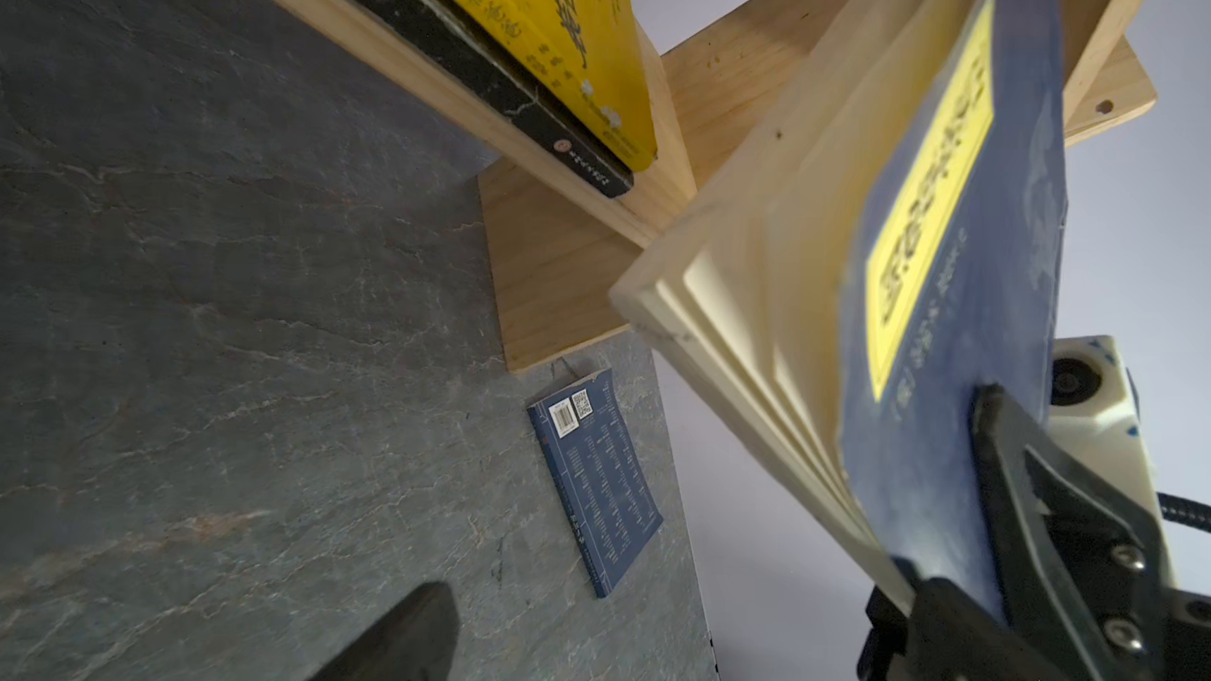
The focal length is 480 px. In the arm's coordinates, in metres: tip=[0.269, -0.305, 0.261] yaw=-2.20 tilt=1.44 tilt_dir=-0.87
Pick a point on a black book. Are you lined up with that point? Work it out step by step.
Black book: pixel (501, 88)
Going straight down, the gripper lands at: (669, 615)
Error right in the image ≈ -0.074 m
Error up in the image ≈ 0.118 m
Image right, in the arm's axes = (cos(yaw), sin(yaw)) = (cos(-2.20), sin(-2.20)) = (-0.589, -0.808)
Image up, in the arm's axes = (-sin(yaw), cos(yaw)) = (0.808, -0.589)
Move = error right × image right + error up × image up = -0.074 × (-0.589, -0.808) + 0.118 × (0.808, -0.589) = (0.139, -0.010) m
New position = tip + move = (0.269, -0.305) + (0.139, -0.010) = (0.408, -0.315) m
Distance to move = √(0.139² + (-0.010)²) = 0.139 m
Lined up (within 0.02 m)? 0.139 ≥ 0.02, so no
